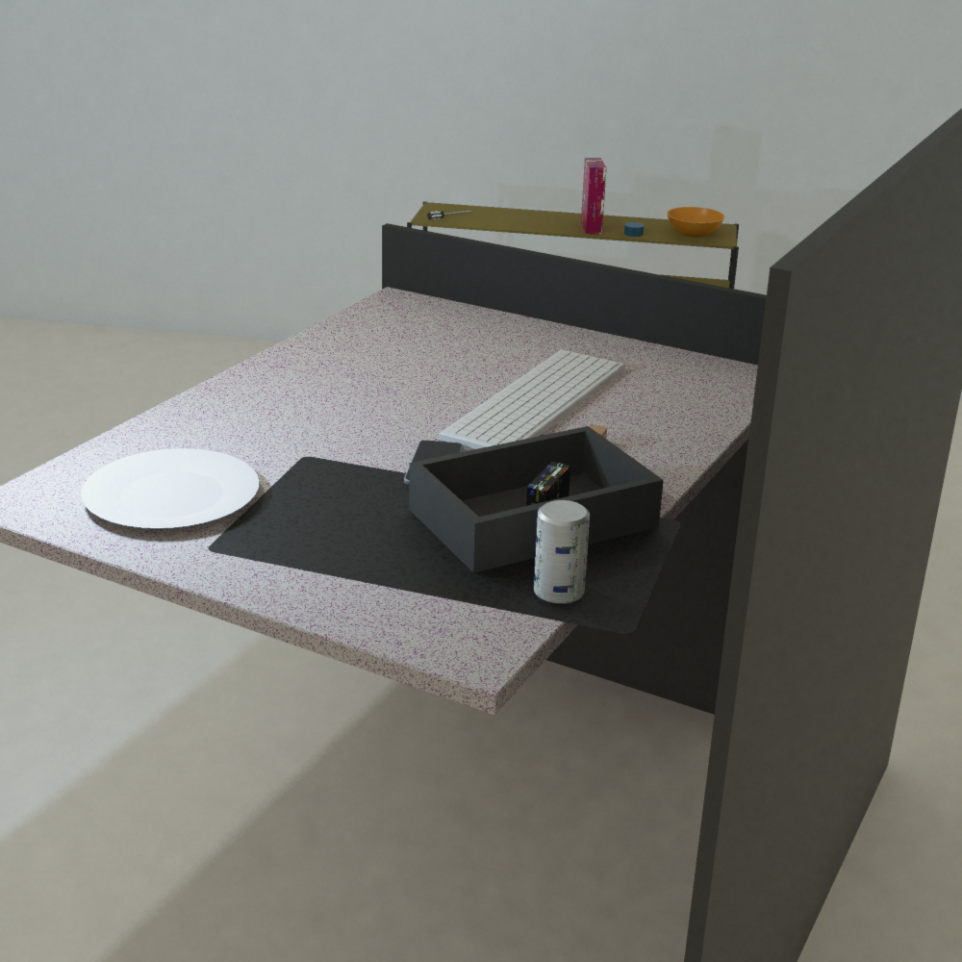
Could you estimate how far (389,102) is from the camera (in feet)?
14.215

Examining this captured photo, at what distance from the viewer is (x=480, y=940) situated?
2.337 metres

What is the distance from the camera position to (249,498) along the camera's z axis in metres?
2.008

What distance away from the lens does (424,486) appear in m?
1.960

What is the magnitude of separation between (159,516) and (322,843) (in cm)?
84.2

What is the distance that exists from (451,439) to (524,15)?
233.7 cm

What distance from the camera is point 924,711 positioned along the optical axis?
2.947 meters

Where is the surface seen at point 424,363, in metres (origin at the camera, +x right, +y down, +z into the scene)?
(-0.102, -0.213, 2.531)

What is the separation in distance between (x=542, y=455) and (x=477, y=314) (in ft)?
2.457

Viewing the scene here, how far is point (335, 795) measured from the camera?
2.658 m

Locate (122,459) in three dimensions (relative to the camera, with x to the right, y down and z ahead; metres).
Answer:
(-0.541, -0.033, 2.111)

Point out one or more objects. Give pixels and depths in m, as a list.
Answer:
- plate [169, 488]: 2.058 m

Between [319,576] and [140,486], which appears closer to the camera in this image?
[319,576]

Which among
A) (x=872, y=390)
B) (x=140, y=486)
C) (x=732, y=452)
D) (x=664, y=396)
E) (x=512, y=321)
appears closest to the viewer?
(x=872, y=390)

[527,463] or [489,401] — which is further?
[489,401]

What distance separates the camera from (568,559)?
1.769 m

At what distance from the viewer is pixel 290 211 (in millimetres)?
4544

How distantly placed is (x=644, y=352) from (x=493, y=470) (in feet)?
2.169
